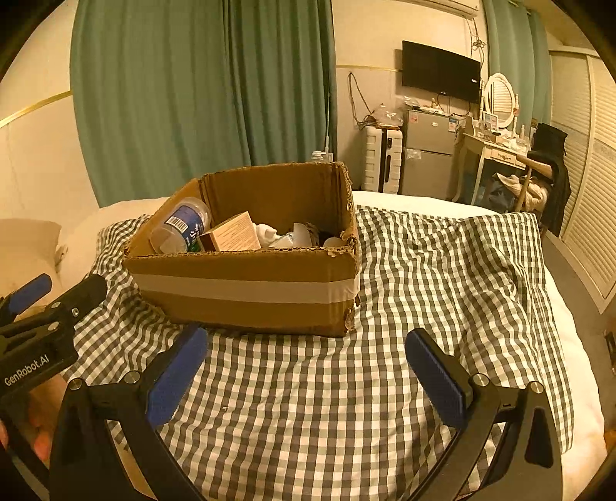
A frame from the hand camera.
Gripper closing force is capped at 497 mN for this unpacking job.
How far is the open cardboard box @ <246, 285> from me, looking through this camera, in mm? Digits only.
221
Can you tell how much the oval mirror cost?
No, I can't tell its price.
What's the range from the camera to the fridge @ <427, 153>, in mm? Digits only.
1443
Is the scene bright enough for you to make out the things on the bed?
Yes, the room is lit well enough to make out the things on the bed.
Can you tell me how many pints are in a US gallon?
Eight pints.
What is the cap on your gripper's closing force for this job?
My gripper's closing force is capped at 497 mN.
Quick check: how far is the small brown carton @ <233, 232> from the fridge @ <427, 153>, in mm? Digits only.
1653
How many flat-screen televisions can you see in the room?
I can see one flat-screen television.
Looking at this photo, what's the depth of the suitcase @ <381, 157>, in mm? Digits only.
1527
